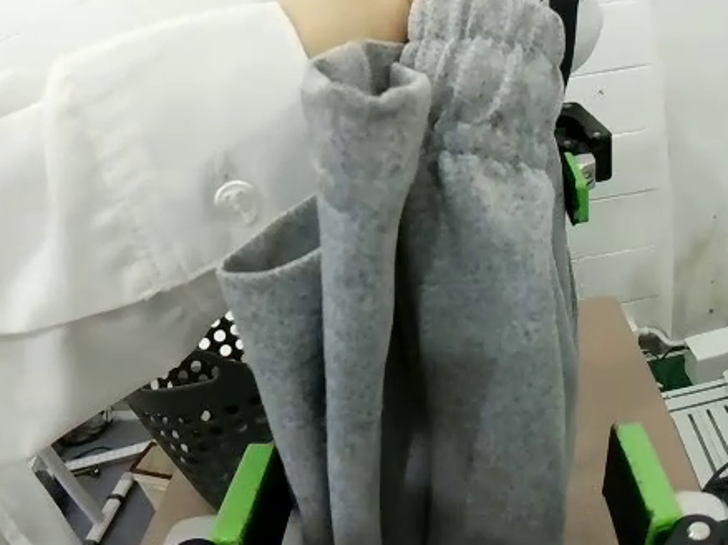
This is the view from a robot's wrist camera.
1. Tell me the distance from the viewpoint to the point at <140, 491>. (in cm)
193 centimetres
2. Tell me the distance from the viewpoint to the point at <664, 67>. (in cm)
149 centimetres
3. Tell me the distance from the viewpoint to the point at <717, 174>. (in cm)
158 centimetres
4. Tell me the distance from the viewpoint to the point at <692, 216>. (in cm)
166 centimetres
5. Tell me the distance from the viewpoint to the point at <237, 424>. (in cm)
53 centimetres
